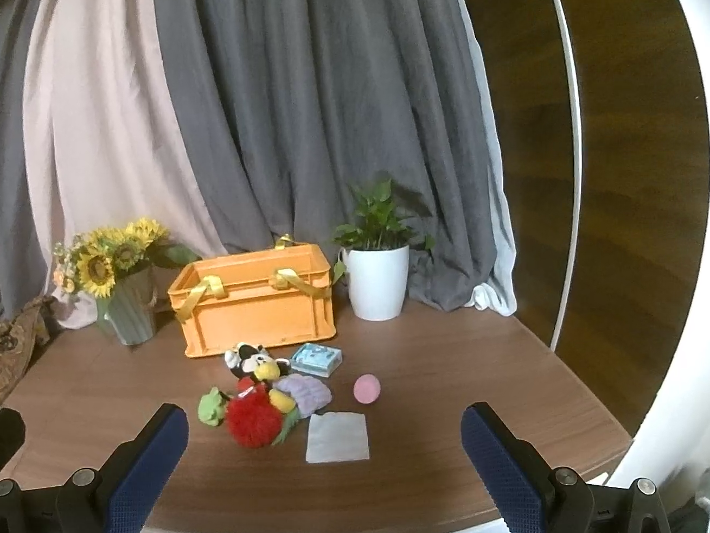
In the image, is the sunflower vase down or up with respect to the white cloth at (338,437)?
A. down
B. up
B

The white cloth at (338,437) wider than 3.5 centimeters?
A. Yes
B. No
A

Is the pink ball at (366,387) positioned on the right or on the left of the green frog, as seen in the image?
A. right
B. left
A

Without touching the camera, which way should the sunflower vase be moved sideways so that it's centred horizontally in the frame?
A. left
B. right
B

